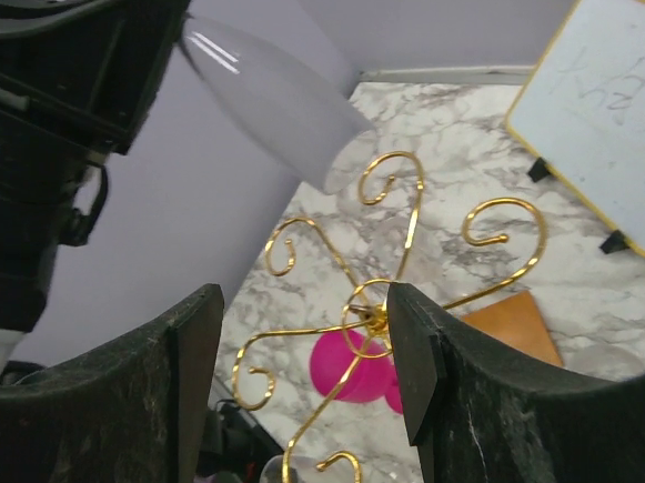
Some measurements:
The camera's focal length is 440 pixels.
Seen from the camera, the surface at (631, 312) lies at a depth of 0.484 m.
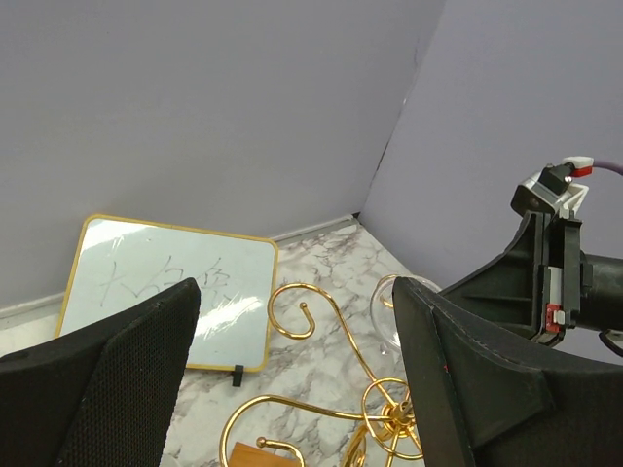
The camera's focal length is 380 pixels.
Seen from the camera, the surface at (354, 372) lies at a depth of 0.653 m.
